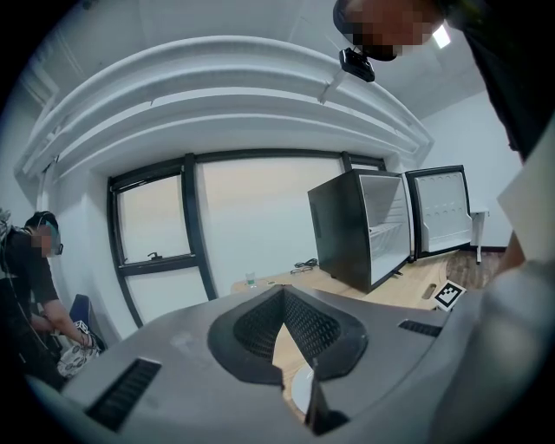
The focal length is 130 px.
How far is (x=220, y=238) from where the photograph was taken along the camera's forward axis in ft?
3.413

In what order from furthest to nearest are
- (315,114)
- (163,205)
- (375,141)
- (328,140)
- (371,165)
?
(371,165)
(375,141)
(328,140)
(315,114)
(163,205)

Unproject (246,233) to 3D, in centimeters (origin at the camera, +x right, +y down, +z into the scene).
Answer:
(-28.3, 10.3, 110.0)

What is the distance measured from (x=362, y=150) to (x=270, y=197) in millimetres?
1369

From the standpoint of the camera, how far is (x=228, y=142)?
938mm

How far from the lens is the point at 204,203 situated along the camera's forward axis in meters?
1.019

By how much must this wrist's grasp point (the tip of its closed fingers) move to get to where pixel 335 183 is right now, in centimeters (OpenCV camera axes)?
(21.9, -21.1, 39.3)

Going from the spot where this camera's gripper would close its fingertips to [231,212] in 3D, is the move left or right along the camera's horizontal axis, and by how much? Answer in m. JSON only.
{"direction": "left", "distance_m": 0.416}

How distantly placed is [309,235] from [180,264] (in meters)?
1.169

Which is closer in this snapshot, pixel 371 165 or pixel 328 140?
pixel 328 140

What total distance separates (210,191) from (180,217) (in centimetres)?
33.2

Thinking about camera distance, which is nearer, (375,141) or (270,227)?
(270,227)

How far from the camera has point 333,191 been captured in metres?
0.522

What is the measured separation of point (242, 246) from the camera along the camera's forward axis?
108.3 centimetres

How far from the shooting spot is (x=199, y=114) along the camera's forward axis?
0.719 m

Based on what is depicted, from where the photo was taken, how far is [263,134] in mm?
938

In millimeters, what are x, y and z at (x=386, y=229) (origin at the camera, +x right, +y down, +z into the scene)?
(485, 35, 501)

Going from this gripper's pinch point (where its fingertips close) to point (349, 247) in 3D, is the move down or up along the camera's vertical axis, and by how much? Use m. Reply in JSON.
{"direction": "down", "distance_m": 0.051}

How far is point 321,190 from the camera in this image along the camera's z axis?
1.968ft

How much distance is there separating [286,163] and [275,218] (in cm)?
57.7

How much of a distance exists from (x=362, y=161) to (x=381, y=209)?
50.22 inches

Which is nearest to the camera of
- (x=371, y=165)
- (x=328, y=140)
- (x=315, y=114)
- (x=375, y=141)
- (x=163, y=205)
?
(x=163, y=205)

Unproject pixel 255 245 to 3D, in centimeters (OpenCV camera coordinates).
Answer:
(-21.2, 21.0, 111.3)

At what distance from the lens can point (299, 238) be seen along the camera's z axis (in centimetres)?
122.9

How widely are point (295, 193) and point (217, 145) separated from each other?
32.31 inches

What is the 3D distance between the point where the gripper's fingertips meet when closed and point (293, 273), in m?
0.737
